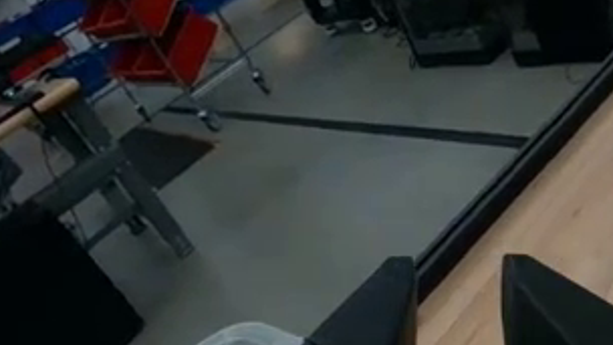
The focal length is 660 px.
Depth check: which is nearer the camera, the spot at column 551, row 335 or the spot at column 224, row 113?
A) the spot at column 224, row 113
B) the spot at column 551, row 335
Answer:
B
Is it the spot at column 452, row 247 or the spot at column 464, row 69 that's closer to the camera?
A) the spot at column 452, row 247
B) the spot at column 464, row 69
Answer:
A
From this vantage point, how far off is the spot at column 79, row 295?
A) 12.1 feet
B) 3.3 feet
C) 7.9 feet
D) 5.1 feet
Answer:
C
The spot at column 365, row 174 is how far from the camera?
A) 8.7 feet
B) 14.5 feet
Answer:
A
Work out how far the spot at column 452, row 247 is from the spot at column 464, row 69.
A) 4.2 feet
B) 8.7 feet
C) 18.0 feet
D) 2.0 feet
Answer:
B
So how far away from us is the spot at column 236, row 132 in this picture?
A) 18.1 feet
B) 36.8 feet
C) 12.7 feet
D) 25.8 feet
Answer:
C
